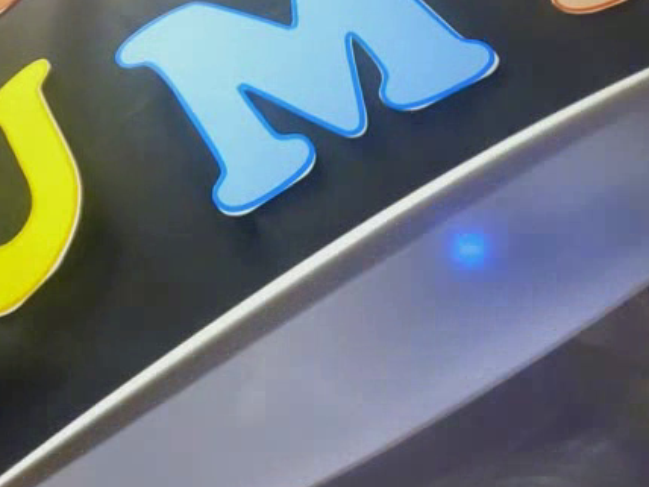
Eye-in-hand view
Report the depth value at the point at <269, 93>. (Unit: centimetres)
48.1 centimetres
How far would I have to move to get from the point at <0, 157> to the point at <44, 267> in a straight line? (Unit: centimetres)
18.8 centimetres
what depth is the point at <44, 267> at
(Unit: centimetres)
49.6 centimetres
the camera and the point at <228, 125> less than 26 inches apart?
yes
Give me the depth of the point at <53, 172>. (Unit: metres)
0.506 metres
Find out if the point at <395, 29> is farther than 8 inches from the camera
yes
